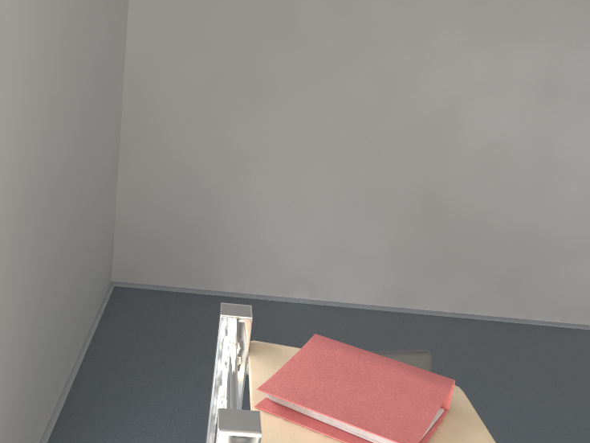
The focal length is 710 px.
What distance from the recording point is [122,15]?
500 cm

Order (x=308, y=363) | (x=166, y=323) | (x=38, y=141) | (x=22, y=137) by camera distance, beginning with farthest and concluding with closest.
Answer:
1. (x=166, y=323)
2. (x=38, y=141)
3. (x=22, y=137)
4. (x=308, y=363)

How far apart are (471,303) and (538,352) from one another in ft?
2.39

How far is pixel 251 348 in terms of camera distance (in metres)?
1.64

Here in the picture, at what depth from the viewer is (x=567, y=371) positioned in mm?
5367

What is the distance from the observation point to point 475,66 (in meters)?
5.60

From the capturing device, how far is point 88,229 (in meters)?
4.45

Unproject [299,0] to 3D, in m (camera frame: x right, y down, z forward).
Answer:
(0.03, -1.64, 5.35)

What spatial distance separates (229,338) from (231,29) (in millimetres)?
4149

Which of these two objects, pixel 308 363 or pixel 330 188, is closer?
pixel 308 363

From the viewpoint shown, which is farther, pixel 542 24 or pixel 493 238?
pixel 493 238

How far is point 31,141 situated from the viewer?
287cm

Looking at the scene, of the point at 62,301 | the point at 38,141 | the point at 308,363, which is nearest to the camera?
the point at 308,363

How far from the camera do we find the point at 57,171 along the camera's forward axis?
11.1 feet

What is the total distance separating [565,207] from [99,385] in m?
4.00

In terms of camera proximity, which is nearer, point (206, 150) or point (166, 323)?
point (166, 323)

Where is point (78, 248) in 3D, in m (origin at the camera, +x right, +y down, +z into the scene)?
(-1.27, 0.16, 4.15)

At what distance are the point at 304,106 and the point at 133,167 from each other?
4.66 feet

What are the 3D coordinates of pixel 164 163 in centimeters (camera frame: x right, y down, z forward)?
(-103, -45, 558)

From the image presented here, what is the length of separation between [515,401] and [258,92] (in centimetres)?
291

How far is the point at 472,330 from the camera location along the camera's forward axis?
19.3ft

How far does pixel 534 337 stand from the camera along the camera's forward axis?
19.5 ft

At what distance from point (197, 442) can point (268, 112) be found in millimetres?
2700
